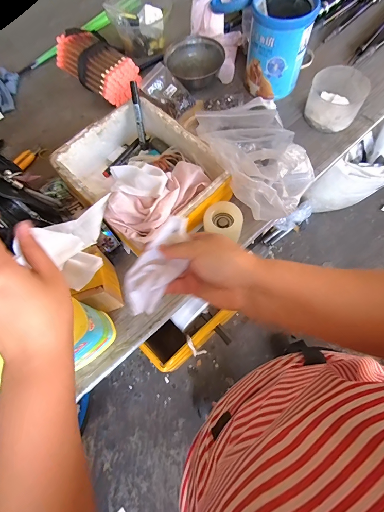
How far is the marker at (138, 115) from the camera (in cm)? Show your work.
Edge pixels: (132, 80), (144, 150)
Real span across the line of sight ≈ 14.5 cm
Span in the image = √((144 − 132)² + (150 − 80)²) = 71 px
Focal length ≈ 290 px
Depth = focal length × real span ÷ span in the image = 290 × 14.5 ÷ 71 = 59.2 cm
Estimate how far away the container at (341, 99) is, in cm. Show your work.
Edge pixels: (351, 66), (317, 129)
Real span across the line of sight ≈ 15.8 cm
Span in the image = √((351 − 317)² + (129 − 66)²) = 72 px
Depth = focal length × real span ÷ span in the image = 290 × 15.8 ÷ 72 = 63.6 cm
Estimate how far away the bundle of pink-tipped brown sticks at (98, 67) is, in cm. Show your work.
Edge pixels: (56, 39), (130, 88)
Real span across the line of sight ≈ 22.5 cm
Span in the image = √((130 − 56)² + (88 − 39)²) = 89 px
Depth = focal length × real span ÷ span in the image = 290 × 22.5 ÷ 89 = 73.3 cm
